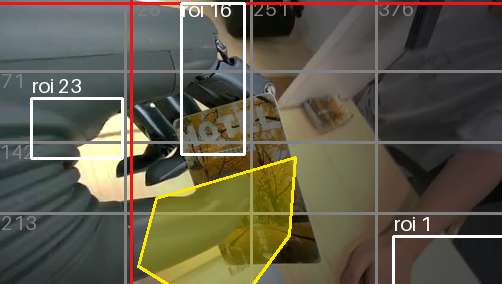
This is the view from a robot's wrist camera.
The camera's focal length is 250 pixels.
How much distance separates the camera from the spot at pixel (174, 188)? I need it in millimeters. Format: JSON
{"result_mm": 278}

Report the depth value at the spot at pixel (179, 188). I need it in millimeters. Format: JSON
{"result_mm": 281}

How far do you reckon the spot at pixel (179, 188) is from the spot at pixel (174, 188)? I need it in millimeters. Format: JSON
{"result_mm": 7}

